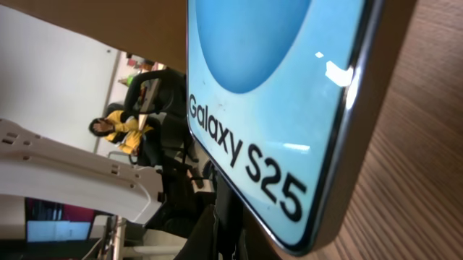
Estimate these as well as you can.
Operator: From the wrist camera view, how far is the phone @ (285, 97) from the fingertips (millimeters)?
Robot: 66mm
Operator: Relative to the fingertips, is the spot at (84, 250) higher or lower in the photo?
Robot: lower
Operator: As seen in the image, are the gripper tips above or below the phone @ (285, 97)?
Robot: below
